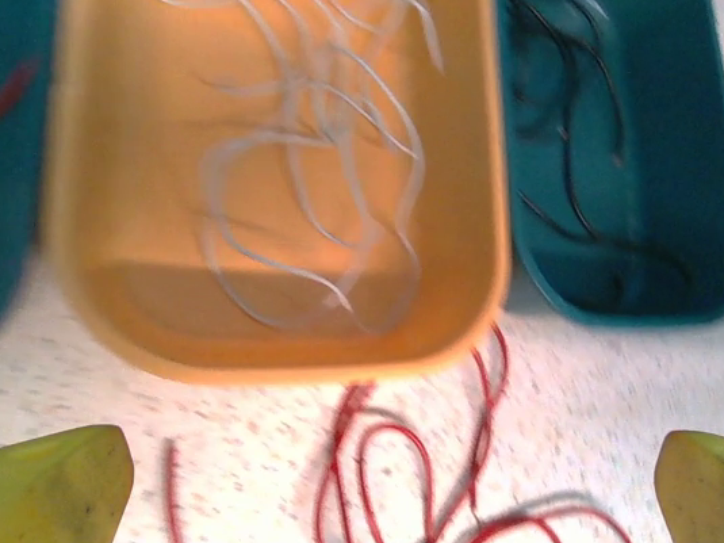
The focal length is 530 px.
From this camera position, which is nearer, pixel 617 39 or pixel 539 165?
pixel 539 165

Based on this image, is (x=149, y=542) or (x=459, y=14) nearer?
(x=149, y=542)

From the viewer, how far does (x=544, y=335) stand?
29.7cm

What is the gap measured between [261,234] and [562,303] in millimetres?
135

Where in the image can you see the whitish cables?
(303, 144)

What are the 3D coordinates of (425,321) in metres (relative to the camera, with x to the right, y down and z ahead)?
(0.029, 0.023, 0.238)

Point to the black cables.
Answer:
[574, 90]

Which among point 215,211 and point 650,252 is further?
point 650,252

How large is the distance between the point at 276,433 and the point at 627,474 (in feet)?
0.693

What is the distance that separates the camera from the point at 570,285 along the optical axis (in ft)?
1.006

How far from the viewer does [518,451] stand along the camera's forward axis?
0.913ft

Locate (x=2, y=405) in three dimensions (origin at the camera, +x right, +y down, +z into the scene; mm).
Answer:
(-132, 49, 198)

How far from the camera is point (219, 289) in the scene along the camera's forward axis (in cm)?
23.0

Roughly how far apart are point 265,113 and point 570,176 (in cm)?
18.7

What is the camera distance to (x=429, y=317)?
239 mm

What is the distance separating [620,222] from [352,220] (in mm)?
184

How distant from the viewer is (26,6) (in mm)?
218

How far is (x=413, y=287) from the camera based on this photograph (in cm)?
26.0

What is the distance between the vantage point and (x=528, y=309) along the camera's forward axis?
0.248 meters
